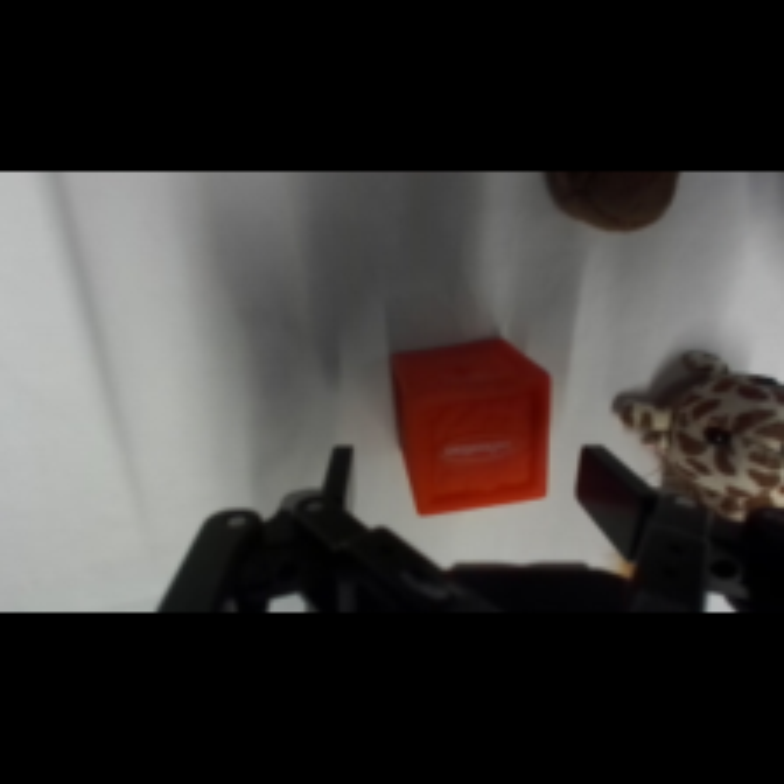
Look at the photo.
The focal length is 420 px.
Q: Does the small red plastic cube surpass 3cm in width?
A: Yep.
